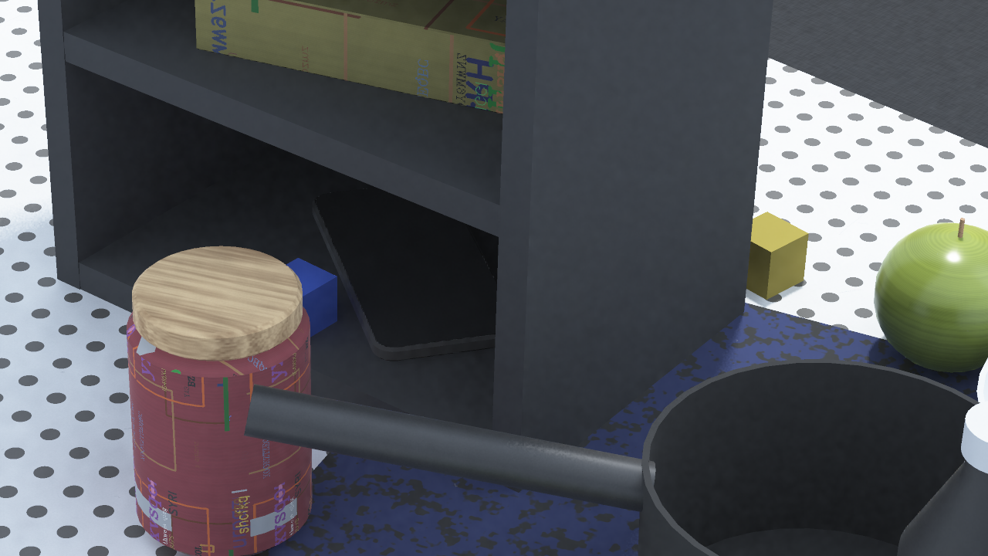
Estimate the real-world distance between the jar at 203,398 and the block at 775,255. In metres, please. No need to be exact.
Answer: 0.4 meters
Tell me the distance between the camera and the point at 954,340. In metres, please. No need to be exact.
Answer: About 1.3 meters from the camera.
What depth does the camera see the jar at 203,398 at in metres? No need to be exact.
Answer: It's about 1.1 meters away.
What's the distance from my viewpoint to the point at 276,216 in metres? No need to be exact.
Answer: That's 1.4 meters.
Distance, the point at 795,500 to the point at 389,211 in metres? No need to be exact.
Answer: Best guess: 0.3 meters.
How far from the camera would you say the point at 795,500 is in metres? No need to be exact.
Answer: Around 1.2 meters.
